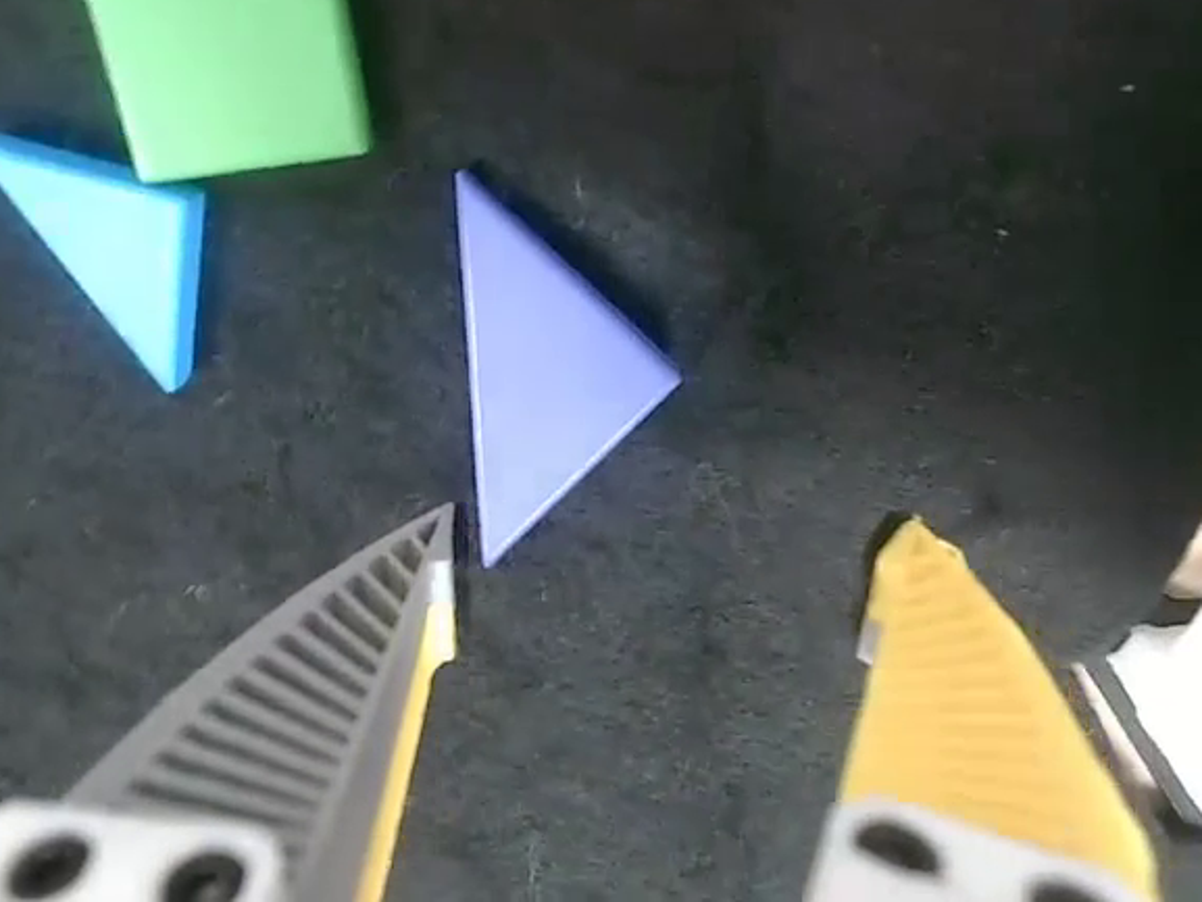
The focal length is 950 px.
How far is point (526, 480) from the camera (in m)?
0.17
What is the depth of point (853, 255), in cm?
15.9
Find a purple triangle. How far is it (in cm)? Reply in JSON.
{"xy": [546, 361], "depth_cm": 15.9}
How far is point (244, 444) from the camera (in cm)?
17.9
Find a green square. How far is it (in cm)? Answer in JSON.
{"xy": [223, 38], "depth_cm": 14.0}
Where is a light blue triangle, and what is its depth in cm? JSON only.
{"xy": [109, 257], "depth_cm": 15.4}
